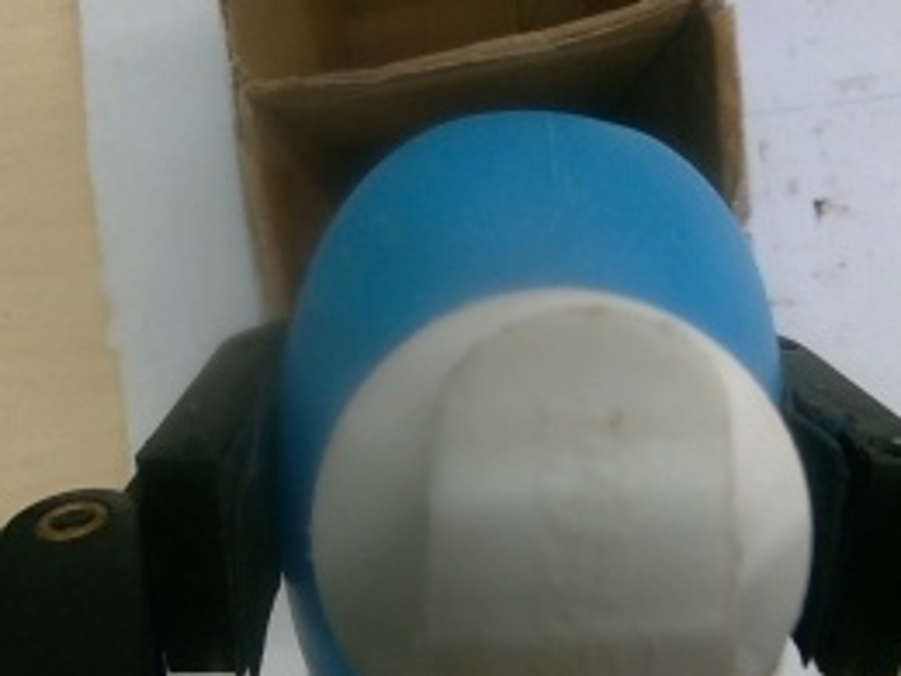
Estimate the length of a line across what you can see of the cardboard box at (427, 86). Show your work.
Real span ≈ 9.7 cm
Edges: (239, 110), (731, 50)
Span in pixels = √((731 - 239)² + (110 - 50)²) = 496 px
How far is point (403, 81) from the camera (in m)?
0.155
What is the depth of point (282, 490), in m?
0.085
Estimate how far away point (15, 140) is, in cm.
35.4
